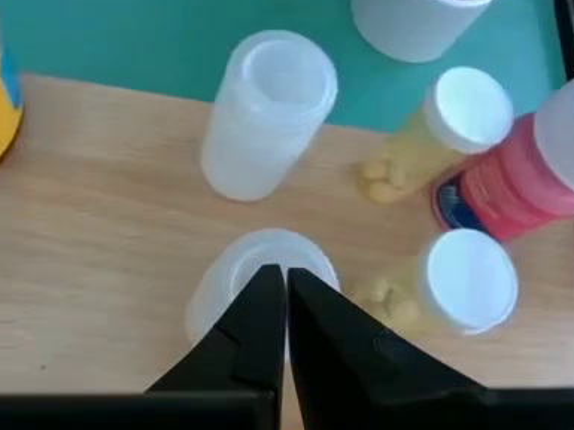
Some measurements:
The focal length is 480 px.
* **the spot at pixel <524, 79> observed depth:** 17.7 in.
* **far object the spot at pixel <389, 415> vs the spot at pixel <237, 316>:** The spot at pixel <237, 316>.
* **the spot at pixel <139, 384> depth estimate:** 6.0 in.
* **the spot at pixel <501, 301> distance from viewpoint:** 5.1 in.
* **the spot at pixel <486, 122> depth:** 5.8 in.
* **estimated depth of the spot at pixel <160, 55>:** 13.8 in.
